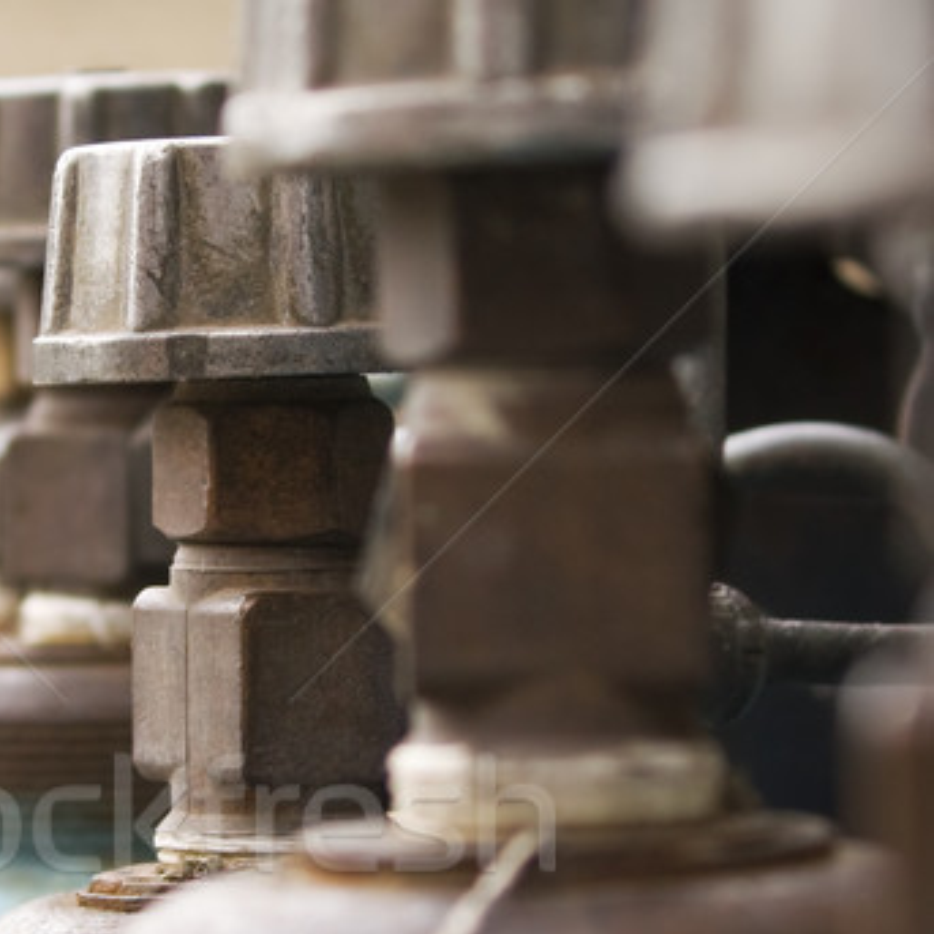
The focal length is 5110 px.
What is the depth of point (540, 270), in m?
0.490
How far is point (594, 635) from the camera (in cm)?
48.9
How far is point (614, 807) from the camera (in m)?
0.487
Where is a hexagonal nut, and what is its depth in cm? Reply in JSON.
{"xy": [526, 270], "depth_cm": 49.0}
